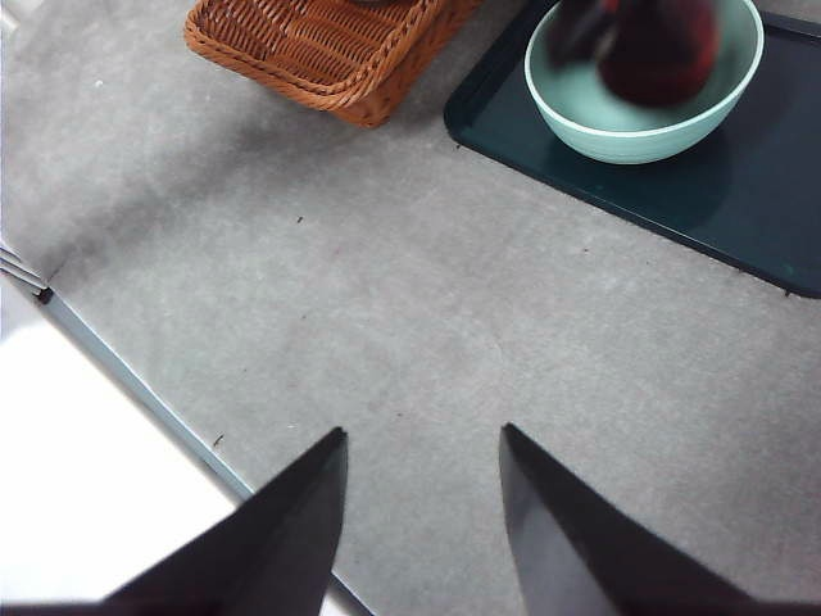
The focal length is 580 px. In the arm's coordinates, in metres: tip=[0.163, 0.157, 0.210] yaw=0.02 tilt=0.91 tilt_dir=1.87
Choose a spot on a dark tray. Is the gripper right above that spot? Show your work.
Dark tray: pixel (736, 198)
Spot straight below the gripper: (549, 543)
Error right in the picture ≈ 0.120 m
Error up in the picture ≈ 0.173 m
Picture right, in the arm's axes = (cos(yaw), sin(yaw)) = (cos(0.02), sin(0.02)) = (1.000, 0.020)
Picture up, in the arm's axes = (-sin(yaw), cos(yaw)) = (-0.020, 1.000)
Move = error right × picture right + error up × picture up = 0.120 × (1.000, 0.020) + 0.173 × (-0.020, 1.000) = (0.117, 0.175) m
Goal = tip + move = (0.163, 0.157) + (0.117, 0.175) = (0.280, 0.332) m
Distance to move = √(0.117² + 0.175²) = 0.211 m
Lined up (within 0.02 m)? 0.211 ≥ 0.02, so no
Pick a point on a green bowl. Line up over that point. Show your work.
Green bowl: pixel (585, 102)
Spot straight below the gripper: (549, 543)
Error right in the picture ≈ 0.051 m
Error up in the picture ≈ 0.250 m
Picture right, in the arm's axes = (cos(yaw), sin(yaw)) = (cos(0.02), sin(0.02)) = (1.000, 0.020)
Picture up, in the arm's axes = (-sin(yaw), cos(yaw)) = (-0.020, 1.000)
Move = error right × picture right + error up × picture up = 0.051 × (1.000, 0.020) + 0.250 × (-0.020, 1.000) = (0.046, 0.251) m
Goal = tip + move = (0.163, 0.157) + (0.046, 0.251) = (0.209, 0.408) m
Distance to move = √(0.046² + 0.251²) = 0.255 m
Lined up before the move (within 0.02 m)? 0.255 ≥ 0.02, so no
